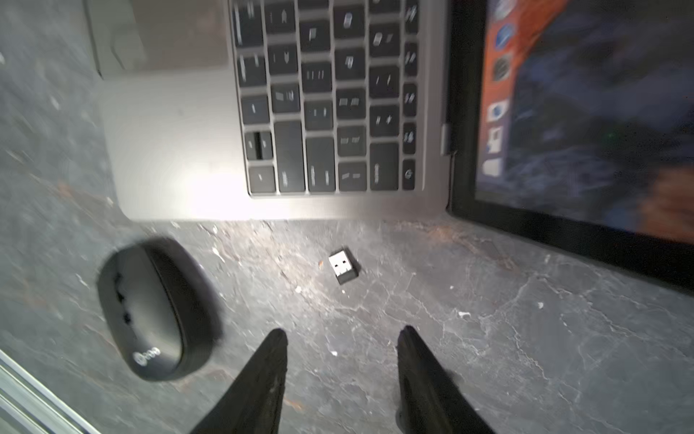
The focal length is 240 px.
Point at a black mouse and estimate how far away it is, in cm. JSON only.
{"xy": [155, 312], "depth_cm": 16.1}
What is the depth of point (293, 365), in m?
0.185
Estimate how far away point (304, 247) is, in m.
0.166
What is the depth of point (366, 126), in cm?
14.2
